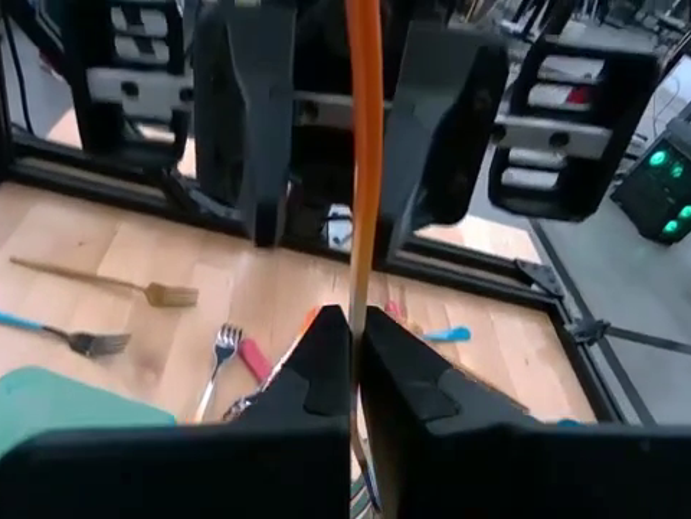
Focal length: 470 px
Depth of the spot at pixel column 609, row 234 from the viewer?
The spot at pixel column 609, row 234 sits about 314.6 centimeters away.

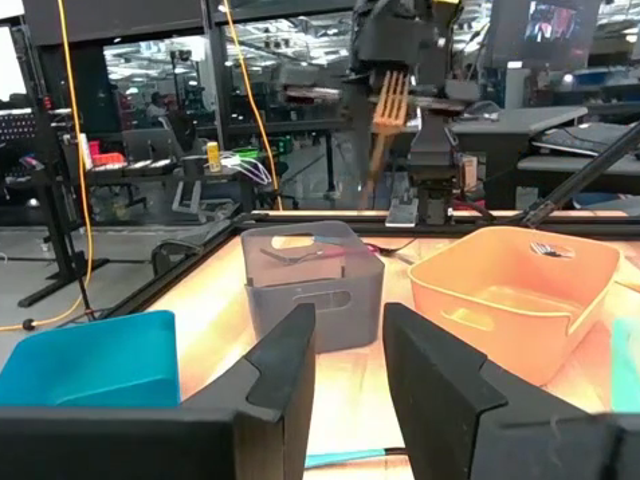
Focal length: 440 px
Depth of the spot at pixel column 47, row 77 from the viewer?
The spot at pixel column 47, row 77 sits about 354.2 centimeters away.

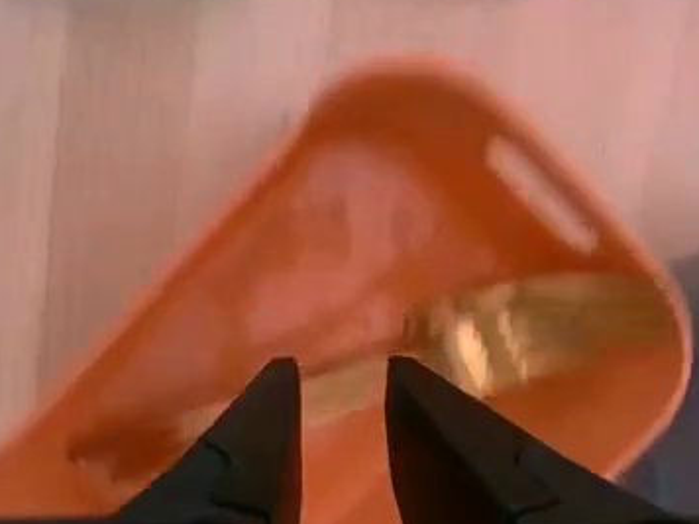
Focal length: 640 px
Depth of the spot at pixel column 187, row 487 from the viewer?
The spot at pixel column 187, row 487 sits about 6.2 centimeters away.

